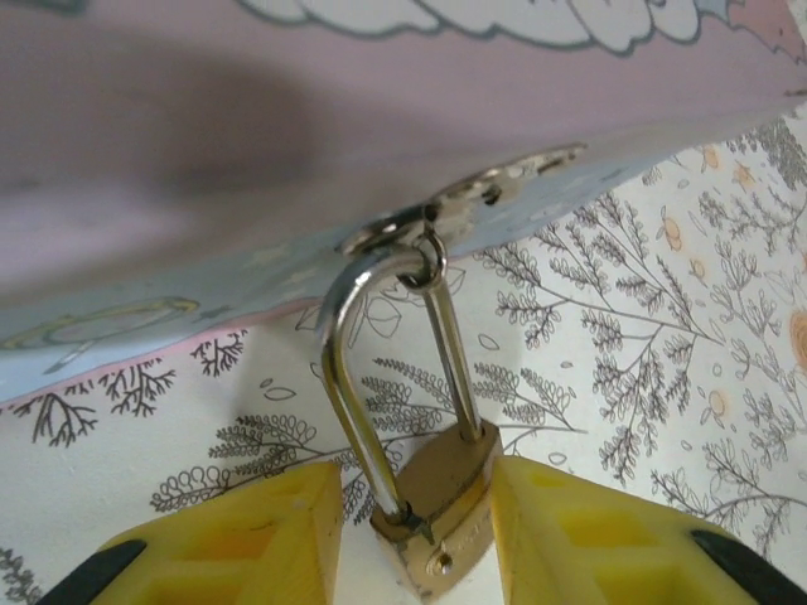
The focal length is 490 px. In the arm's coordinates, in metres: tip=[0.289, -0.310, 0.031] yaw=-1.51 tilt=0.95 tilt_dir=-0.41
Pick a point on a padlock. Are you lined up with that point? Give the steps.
Padlock: at (444, 511)
Where the gripper would land, going straight down: (417, 482)
Offset right in the image ≈ 0.003 m
Offset up in the image ≈ -0.004 m
Image right, in the arm's axes = (cos(yaw), sin(yaw)) = (cos(-1.51), sin(-1.51)) = (0.061, -0.998)
Image up, in the arm's axes = (-sin(yaw), cos(yaw)) = (0.998, 0.061)
Move = offset right · image right + offset up · image up = 0.003 · (0.061, -0.998) + (-0.004) · (0.998, 0.061) = (-0.004, -0.003) m
New position = tip + move = (0.289, -0.310) + (-0.004, -0.003) = (0.285, -0.313) m
Length of the move = √((-0.004)² + (-0.003)²) = 0.005 m
Lined up (within 0.02 m)? 0.005 < 0.02, so yes
